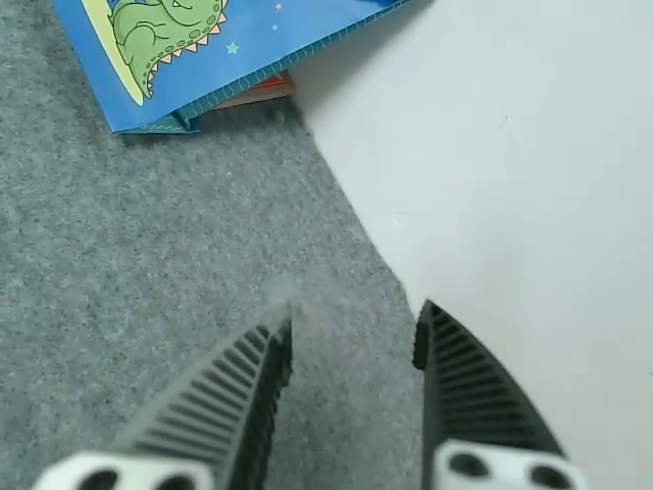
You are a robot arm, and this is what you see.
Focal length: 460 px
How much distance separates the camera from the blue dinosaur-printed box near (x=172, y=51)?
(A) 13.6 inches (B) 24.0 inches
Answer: (A) 13.6 inches
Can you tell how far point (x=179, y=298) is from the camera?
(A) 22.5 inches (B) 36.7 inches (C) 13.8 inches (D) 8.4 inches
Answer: (C) 13.8 inches
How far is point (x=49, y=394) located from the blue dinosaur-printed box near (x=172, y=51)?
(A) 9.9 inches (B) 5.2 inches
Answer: (A) 9.9 inches
